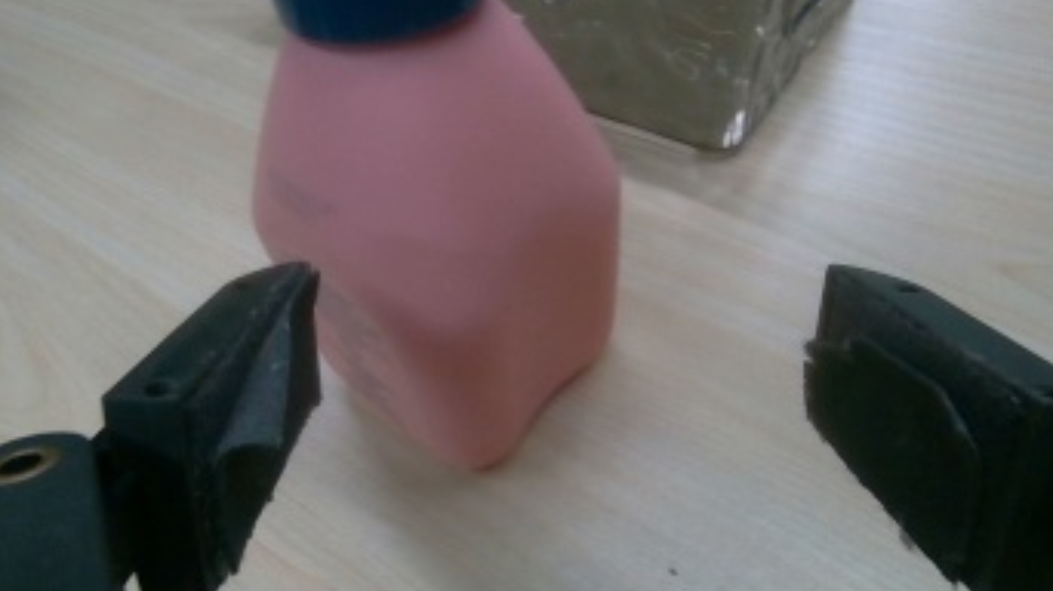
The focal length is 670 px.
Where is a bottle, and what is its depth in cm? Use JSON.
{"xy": [435, 189], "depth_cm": 11.4}
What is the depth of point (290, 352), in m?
0.086
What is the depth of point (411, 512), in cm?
17.0
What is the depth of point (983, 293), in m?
0.195
